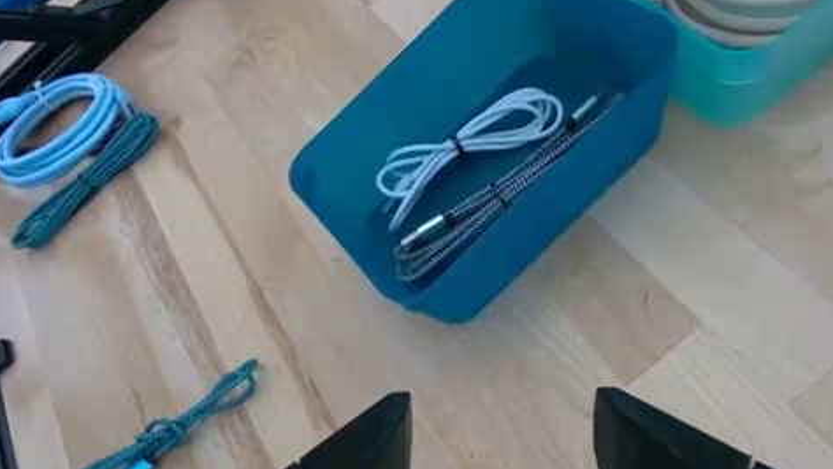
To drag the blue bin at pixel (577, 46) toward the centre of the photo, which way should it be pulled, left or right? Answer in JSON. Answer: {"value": "left"}
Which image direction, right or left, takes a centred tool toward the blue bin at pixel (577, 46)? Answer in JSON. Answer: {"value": "right"}
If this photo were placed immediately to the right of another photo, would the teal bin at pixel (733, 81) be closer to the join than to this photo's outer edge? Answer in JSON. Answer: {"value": "no"}
